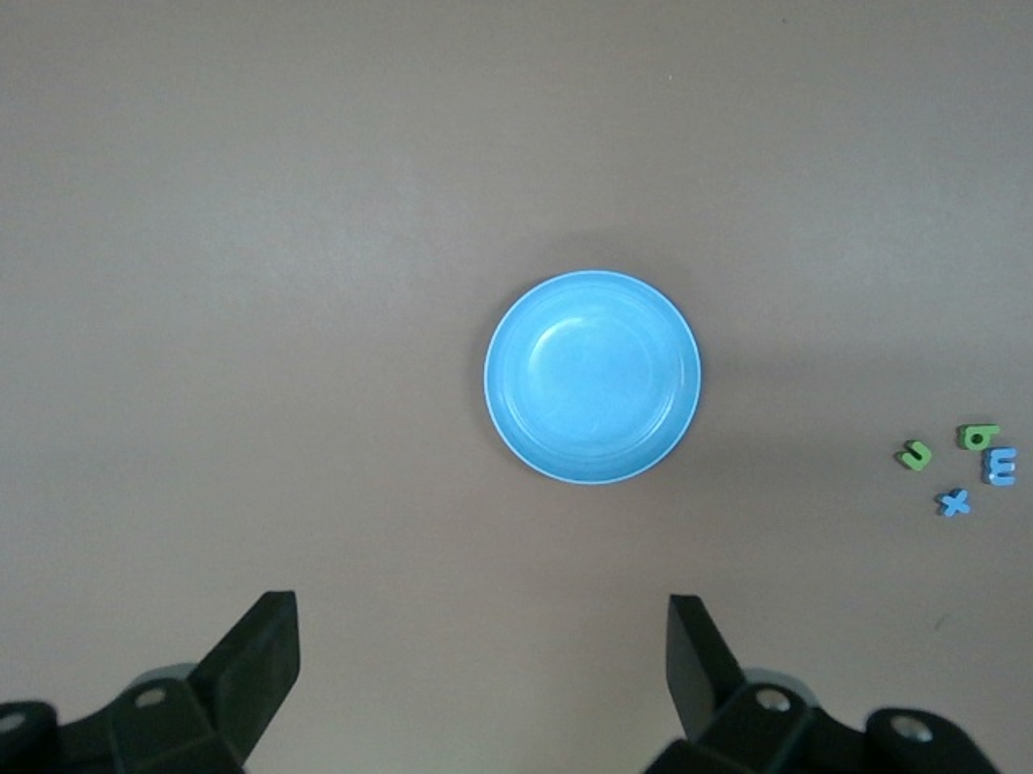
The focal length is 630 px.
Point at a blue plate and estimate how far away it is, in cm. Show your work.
Pixel: (593, 355)
Opposite edges: (485, 377), (699, 377)
Size in the image = 699 − 485 = 214 px
Physical size ≈ 19.9 cm
Distance from the camera = focal length × physical size ÷ size in the image = 630 × 19.9 ÷ 214 = 58.6 cm
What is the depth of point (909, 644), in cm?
63.7
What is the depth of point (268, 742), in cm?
67.2
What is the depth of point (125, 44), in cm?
56.6
